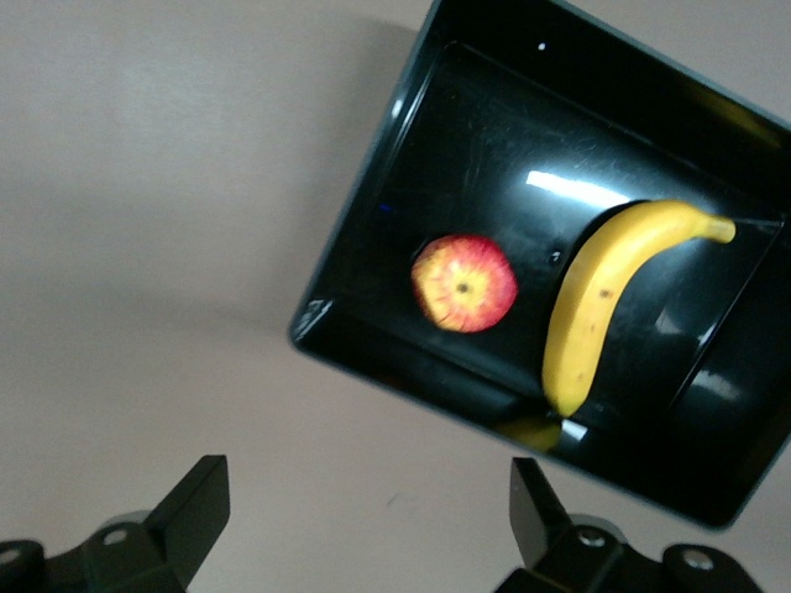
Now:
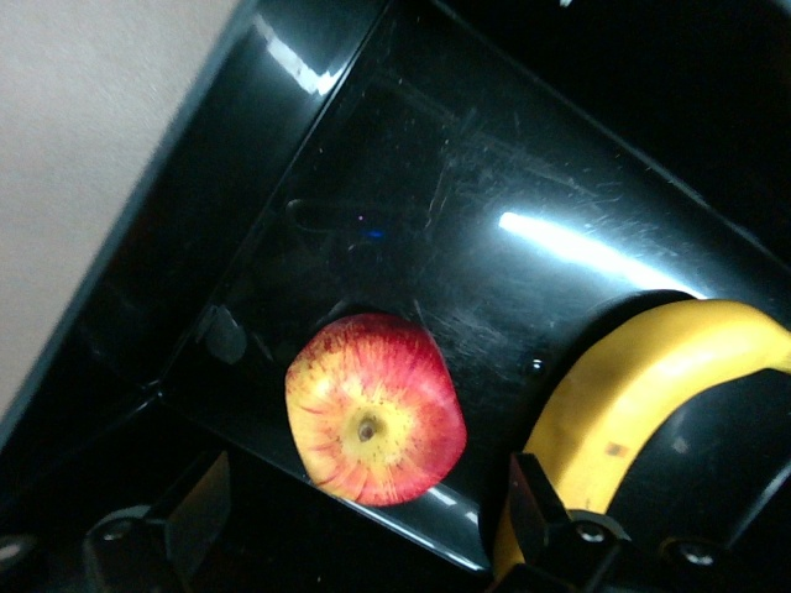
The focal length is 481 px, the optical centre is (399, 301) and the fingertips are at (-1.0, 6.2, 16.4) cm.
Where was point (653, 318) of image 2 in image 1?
[621, 216]
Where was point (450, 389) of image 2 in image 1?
[504, 262]
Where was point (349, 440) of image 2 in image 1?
[455, 293]
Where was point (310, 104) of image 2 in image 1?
[404, 121]
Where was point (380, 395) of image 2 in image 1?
[468, 268]
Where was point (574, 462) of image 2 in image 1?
[581, 304]
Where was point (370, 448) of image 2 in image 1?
[466, 297]
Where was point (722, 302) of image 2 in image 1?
[664, 201]
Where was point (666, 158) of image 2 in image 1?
[619, 118]
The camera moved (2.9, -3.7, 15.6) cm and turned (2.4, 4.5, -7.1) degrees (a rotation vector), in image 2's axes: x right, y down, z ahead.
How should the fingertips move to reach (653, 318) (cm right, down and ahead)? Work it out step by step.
Match in image 1: (621, 216)
Lens distortion: small
With the camera's turn undone = (621, 216) rotated by (-2.4, -4.5, 7.1) degrees = (583, 264)
Parallax in x = 583 - 653 = -70 px
Pixels from centre = 583 - 399 = 184 px
Depth = (focal length · move right - pixels from centre · move ahead) / parallax = (481 · 2.9 - 184 · 15.6) / (-70) = (1394.9 - 2870.4) / (-70) = -1475.5 / (-70) = 21.1 cm
Right of the camera = (x - centre x) · depth / focal length = (653 - 399) · 21.1 / 481 = 11.1 cm
Down from the camera = (y - centre y) · depth / focal length = (318 - 301) · 21.1 / 481 = 0.7 cm
From the fingertips = (right, down, depth) - fingertips = (11.1, 0.7, 21.1) - (-1.0, 6.2, 16.4) = (12.1, -5.5, 4.7) cm
Between the fingers? no
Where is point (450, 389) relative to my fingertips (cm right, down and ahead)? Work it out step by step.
Match in image 1: (504, 262)
Lens distortion: small
With the camera's turn undone = (504, 262) rotated by (-2.4, -4.5, 7.1) degrees = (468, 293)
Parallax in y = 293 - 389 = -96 px
Pixels from centre = 293 - 301 = -8 px
Depth = (focal length · move down - pixels from centre · move ahead) / parallax = (481 · (-3.7) - (-8) · 15.6) / (-96) = (-1779.7 - (-124.8)) / (-96) = -1654.9 / (-96) = 17.2 cm
Right of the camera = (x - centre x) · depth / focal length = (450 - 399) · 17.2 / 481 = 1.8 cm
Down from the camera = (y - centre y) · depth / focal length = (389 - 301) · 17.2 / 481 = 3.1 cm
From the fingertips = (right, down, depth) - fingertips = (1.8, 3.1, 17.2) - (-1.0, 6.2, 16.4) = (2.8, -3.1, 0.8) cm
Between the fingers? no
